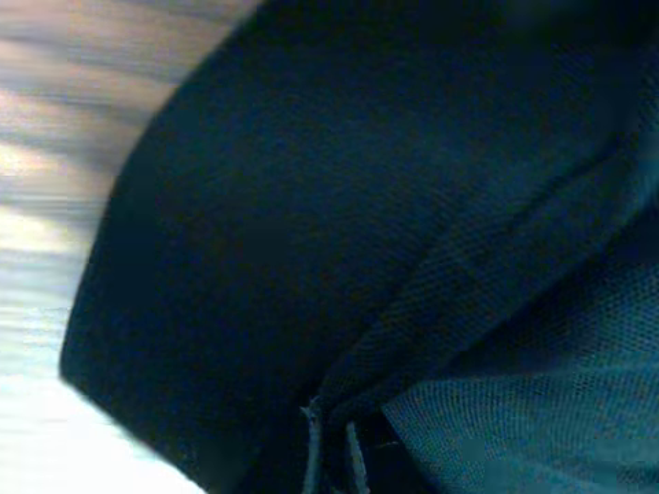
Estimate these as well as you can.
(1) So how far away from us is the spot at column 258, row 169 in this picture?
Solution: 0.09m
(2) Tell me if the spot at column 556, row 327 is beyond 0.05m from the camera.
Solution: yes
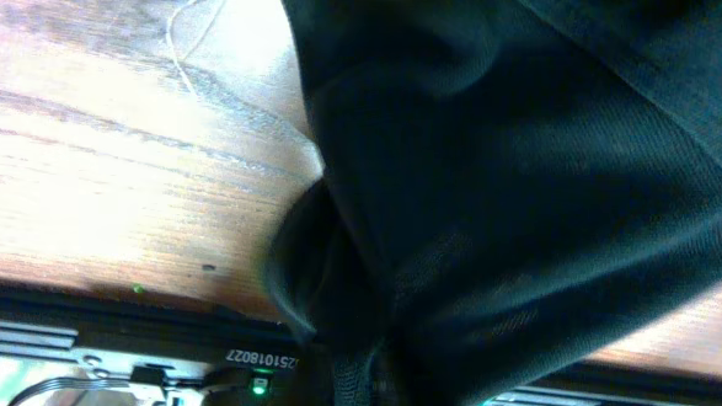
(3) So how far away from us is the spot at column 51, row 107 in this picture?
Solution: 0.13m
(4) Tell me if the spot at column 699, row 182 is beyond 0.065m from the camera.
Solution: yes
